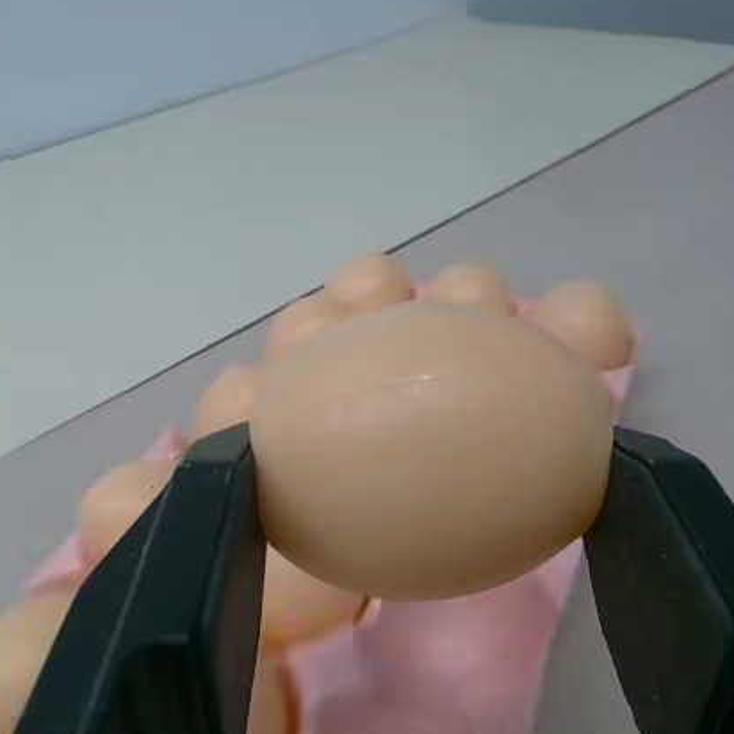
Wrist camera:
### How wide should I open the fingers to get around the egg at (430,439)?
about 4.4 cm

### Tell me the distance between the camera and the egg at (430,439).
about 7.9 cm

